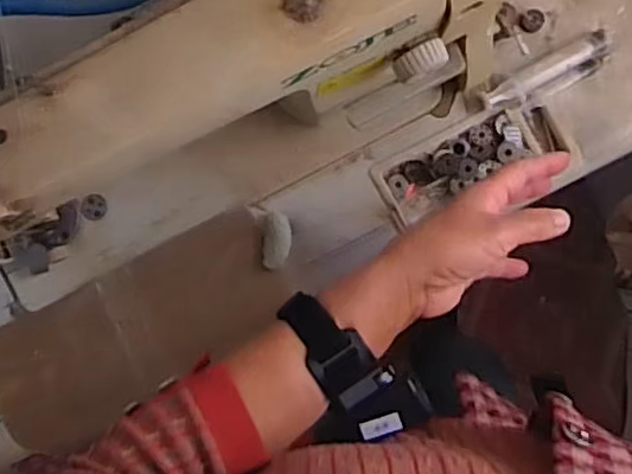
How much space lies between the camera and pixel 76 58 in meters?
0.50

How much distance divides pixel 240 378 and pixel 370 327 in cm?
8.2

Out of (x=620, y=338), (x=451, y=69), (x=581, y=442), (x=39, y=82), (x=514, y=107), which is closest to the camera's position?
(x=581, y=442)

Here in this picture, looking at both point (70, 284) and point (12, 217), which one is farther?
point (70, 284)

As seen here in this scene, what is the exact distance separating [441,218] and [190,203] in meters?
0.34

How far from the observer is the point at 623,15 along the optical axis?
0.69 m

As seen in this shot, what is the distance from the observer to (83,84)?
1.611 feet

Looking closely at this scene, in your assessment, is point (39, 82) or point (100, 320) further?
point (100, 320)

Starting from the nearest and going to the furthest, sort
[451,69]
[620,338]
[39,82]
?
[39,82]
[451,69]
[620,338]

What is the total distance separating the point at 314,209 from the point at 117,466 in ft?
1.24

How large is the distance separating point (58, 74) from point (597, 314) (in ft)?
3.94

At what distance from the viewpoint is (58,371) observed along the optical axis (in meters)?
0.71

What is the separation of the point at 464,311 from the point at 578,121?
768mm

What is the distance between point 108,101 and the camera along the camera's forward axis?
490mm

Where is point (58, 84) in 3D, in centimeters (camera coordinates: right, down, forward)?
(-18.1, -10.7, 49.1)

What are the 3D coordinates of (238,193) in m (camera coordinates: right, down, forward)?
(-0.077, -0.043, 0.709)

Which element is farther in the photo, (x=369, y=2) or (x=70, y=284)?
(x=70, y=284)

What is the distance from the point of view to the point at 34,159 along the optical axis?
0.49 meters

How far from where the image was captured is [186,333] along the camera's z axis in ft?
2.34

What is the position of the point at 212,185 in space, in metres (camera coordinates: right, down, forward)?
(-0.103, -0.051, 0.704)

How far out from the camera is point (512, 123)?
699mm

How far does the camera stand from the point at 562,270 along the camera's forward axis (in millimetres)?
1416

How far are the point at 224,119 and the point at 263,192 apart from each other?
0.20 metres
